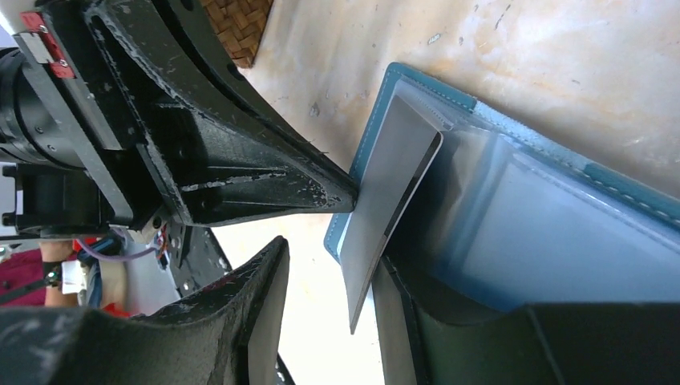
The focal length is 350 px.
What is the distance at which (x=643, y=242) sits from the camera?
0.085 meters

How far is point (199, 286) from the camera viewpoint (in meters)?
0.363

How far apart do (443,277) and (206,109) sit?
111 millimetres

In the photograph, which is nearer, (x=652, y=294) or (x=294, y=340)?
(x=652, y=294)

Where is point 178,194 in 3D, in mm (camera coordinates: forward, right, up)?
(155, -73, 0)

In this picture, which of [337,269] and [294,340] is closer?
[337,269]

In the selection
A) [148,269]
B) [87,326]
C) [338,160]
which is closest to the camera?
[87,326]

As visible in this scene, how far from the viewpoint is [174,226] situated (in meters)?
0.402

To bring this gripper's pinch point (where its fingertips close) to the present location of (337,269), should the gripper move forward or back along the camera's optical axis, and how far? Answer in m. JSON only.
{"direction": "forward", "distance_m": 0.042}

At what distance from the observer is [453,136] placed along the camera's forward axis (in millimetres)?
123

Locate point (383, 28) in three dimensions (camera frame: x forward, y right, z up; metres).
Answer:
(0.161, 0.020, 0.078)

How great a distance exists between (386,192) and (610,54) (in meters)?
0.078

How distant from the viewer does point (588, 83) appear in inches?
3.92

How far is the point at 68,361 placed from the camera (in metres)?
0.031

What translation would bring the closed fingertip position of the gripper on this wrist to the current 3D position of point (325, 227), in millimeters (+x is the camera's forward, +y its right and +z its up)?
(51, -5, 2)

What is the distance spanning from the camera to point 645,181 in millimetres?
90

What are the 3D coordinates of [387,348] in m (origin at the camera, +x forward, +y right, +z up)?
(0.105, 0.014, -0.047)

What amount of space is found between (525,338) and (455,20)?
128mm

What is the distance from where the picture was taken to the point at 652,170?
0.089 meters

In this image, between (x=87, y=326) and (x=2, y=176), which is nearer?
(x=87, y=326)

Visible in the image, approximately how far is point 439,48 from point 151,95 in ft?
0.378

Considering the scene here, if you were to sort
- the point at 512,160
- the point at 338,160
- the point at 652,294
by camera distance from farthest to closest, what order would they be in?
1. the point at 338,160
2. the point at 512,160
3. the point at 652,294

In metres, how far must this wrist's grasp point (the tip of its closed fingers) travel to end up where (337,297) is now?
0.057

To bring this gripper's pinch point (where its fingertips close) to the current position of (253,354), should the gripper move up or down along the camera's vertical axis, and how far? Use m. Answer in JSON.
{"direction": "down", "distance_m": 0.018}

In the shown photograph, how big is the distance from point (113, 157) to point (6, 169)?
29.1 cm

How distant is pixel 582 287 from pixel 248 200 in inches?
5.44

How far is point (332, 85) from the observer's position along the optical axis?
0.191 metres
